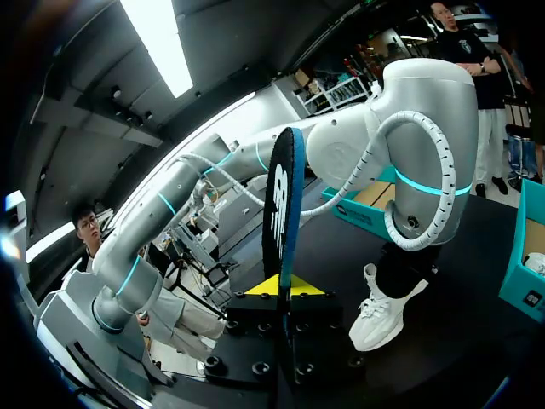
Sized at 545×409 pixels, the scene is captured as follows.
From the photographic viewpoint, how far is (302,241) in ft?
2.75

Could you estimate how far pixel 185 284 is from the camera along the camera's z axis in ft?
10.54

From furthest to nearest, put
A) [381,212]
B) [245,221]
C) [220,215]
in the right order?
[220,215], [245,221], [381,212]

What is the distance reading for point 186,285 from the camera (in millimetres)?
3131

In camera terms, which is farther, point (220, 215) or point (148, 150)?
point (148, 150)

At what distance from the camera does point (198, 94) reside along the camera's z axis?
11.456 feet

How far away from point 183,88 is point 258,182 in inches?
64.90

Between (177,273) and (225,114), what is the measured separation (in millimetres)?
4032

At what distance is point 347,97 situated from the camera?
3.02 meters

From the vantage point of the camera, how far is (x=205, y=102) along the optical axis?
3.81 meters

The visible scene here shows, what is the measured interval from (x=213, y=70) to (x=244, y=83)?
1187mm

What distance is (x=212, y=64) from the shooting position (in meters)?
2.68

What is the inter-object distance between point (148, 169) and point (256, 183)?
12.592 feet

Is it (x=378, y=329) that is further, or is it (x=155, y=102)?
(x=155, y=102)

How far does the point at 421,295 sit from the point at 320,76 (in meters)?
4.12

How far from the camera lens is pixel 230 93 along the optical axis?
394.2 cm

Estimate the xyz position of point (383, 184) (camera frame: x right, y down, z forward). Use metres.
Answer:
(0.475, -0.123, 0.776)

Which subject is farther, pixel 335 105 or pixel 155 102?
pixel 335 105

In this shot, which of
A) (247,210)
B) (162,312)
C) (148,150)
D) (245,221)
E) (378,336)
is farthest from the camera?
(148,150)

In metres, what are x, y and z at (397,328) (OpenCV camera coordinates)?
(0.237, 0.253, 0.264)

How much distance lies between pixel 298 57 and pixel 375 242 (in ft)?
16.45

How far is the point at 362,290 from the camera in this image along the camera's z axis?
462 mm

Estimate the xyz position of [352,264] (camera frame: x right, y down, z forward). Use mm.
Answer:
(227, 186, 560)
